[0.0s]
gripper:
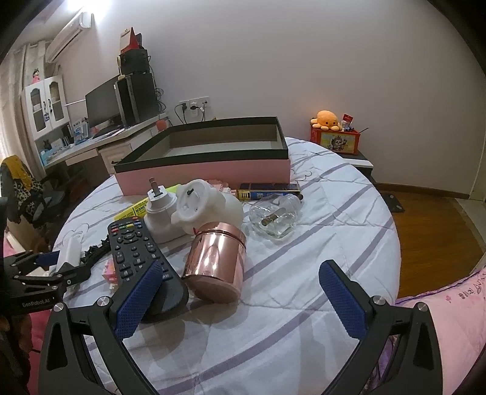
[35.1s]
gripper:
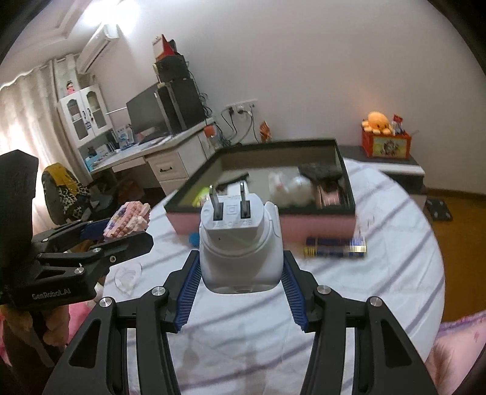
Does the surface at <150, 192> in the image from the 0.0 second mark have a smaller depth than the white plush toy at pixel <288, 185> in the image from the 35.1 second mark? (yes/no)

yes

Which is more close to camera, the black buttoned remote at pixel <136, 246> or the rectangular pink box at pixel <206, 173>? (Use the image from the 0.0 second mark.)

black buttoned remote

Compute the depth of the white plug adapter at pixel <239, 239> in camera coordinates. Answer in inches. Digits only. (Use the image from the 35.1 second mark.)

3.3

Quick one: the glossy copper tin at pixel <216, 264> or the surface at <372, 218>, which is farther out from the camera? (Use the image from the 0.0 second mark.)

surface at <372, 218>

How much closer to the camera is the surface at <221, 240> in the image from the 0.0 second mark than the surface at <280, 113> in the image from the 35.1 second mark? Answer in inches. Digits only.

41.0

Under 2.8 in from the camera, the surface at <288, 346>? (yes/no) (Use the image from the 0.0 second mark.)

no

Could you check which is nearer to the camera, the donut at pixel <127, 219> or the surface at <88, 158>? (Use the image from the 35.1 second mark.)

donut at pixel <127, 219>

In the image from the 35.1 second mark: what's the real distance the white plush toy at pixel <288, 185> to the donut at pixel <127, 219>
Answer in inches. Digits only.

8.4

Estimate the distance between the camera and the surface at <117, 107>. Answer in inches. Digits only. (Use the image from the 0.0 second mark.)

44.1

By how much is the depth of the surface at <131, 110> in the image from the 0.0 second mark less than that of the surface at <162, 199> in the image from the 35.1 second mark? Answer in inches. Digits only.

42.2

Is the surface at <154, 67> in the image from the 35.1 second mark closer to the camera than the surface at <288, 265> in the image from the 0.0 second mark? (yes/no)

no

